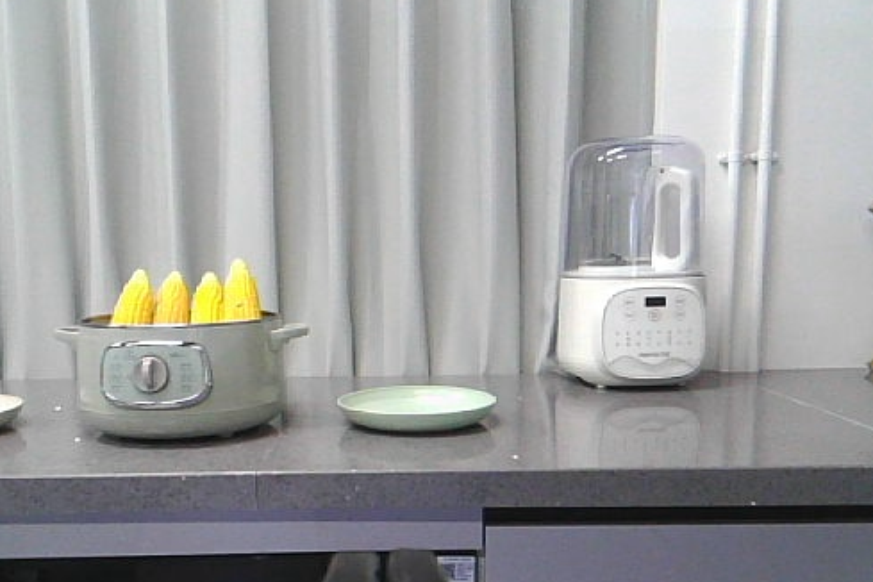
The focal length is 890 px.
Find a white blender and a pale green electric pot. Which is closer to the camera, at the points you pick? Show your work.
White blender: pixel (631, 263), depth ≈ 133.5 cm
Pale green electric pot: pixel (175, 377), depth ≈ 95.8 cm
Depths: 95.8 < 133.5
Closer to the camera: pale green electric pot
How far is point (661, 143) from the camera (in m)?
1.293
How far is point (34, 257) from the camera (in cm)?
146.8
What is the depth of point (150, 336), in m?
0.959
